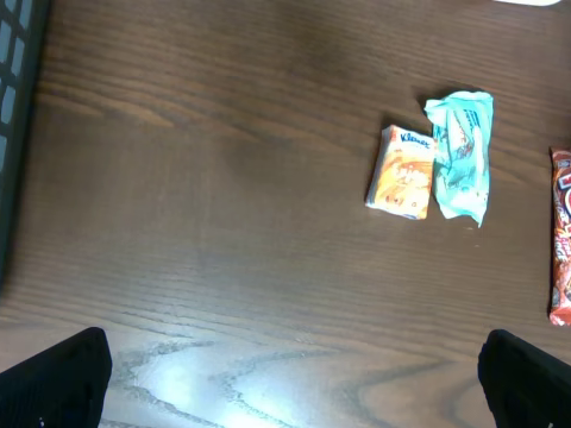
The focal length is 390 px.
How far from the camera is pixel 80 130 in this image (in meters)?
0.335

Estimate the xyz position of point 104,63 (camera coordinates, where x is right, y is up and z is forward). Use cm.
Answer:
(-15.9, 13.2, 34.0)

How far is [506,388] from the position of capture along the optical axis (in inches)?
3.28

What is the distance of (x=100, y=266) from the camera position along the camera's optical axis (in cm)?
33.1

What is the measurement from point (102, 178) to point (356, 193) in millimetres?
225

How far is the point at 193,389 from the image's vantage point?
33.4cm

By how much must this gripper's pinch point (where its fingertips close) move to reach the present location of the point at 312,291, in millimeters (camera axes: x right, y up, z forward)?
(23, -37, 255)

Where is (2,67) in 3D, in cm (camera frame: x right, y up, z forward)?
(-19.3, 10.1, 26.7)

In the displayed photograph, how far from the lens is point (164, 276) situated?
0.336 m

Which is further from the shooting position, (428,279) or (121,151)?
(428,279)

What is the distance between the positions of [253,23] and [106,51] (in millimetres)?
134

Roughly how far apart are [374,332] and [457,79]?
0.260m

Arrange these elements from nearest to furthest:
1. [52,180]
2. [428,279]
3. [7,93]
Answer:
[7,93], [52,180], [428,279]

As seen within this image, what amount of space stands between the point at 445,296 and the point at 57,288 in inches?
13.63

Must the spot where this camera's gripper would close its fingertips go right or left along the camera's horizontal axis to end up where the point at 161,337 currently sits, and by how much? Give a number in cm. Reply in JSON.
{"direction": "left", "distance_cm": 10.8}

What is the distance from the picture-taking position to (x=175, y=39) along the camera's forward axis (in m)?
0.349

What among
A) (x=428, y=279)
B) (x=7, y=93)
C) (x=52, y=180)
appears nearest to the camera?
(x=7, y=93)

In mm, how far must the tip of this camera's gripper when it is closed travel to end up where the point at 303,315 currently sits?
260

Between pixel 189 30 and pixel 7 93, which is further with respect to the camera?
pixel 189 30

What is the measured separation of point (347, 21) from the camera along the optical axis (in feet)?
1.208

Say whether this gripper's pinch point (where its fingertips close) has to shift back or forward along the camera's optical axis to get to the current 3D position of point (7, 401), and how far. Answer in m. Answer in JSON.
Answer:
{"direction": "back", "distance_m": 0.031}

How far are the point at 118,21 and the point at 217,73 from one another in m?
0.097

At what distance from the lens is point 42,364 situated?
7.4 cm

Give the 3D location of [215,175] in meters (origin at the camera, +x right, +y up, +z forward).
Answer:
(-0.062, 0.034, 0.346)

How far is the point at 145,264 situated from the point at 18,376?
27.6cm

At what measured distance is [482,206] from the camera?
33.7cm
